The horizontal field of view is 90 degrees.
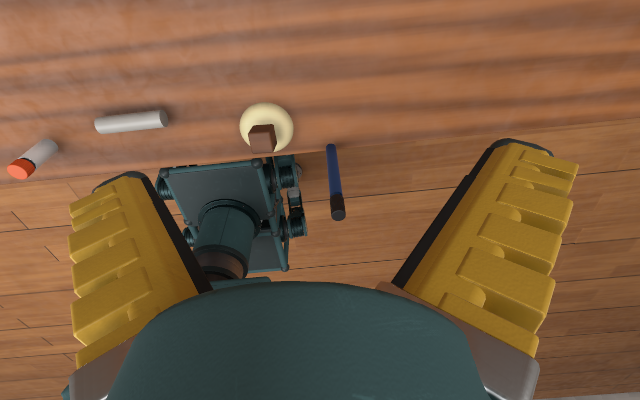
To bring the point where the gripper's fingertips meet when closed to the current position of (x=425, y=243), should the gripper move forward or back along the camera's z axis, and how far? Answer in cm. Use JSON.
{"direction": "back", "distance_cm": 4.4}

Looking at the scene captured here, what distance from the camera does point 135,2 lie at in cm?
40.8

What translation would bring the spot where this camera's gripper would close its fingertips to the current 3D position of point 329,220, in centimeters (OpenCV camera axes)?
(5.3, 11.3, 161.0)

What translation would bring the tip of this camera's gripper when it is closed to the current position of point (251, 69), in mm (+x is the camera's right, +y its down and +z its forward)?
(-97, -184, 346)

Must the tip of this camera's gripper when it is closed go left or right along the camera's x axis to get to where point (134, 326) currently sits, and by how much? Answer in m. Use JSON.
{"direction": "left", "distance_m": 0.035}

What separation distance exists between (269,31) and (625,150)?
6.029ft

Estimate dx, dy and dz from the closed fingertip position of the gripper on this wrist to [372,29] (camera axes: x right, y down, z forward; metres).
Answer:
(0.073, -0.227, 0.318)

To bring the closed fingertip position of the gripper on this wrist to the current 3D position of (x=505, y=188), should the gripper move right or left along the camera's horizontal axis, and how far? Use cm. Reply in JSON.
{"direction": "right", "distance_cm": 4.9}

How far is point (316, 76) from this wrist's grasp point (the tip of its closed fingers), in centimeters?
39.7

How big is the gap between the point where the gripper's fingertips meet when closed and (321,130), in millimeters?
426

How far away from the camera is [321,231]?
5.837 feet

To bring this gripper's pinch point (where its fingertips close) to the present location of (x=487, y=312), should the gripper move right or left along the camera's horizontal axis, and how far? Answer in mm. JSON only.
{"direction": "right", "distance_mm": 32}

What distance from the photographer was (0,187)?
1.523 m

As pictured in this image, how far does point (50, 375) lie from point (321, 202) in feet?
9.850

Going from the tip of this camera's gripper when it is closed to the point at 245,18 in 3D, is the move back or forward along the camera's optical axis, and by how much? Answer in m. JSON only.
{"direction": "forward", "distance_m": 0.305}

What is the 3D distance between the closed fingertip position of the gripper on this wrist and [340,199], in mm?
314

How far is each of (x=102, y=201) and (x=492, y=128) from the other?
1.889ft

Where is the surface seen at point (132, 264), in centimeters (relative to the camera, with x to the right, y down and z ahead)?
(-4.5, 1.5, 7.7)

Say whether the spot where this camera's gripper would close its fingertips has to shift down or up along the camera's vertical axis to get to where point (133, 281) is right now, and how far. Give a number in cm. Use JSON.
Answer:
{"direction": "down", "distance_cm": 2.2}

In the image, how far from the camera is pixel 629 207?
1.740 metres
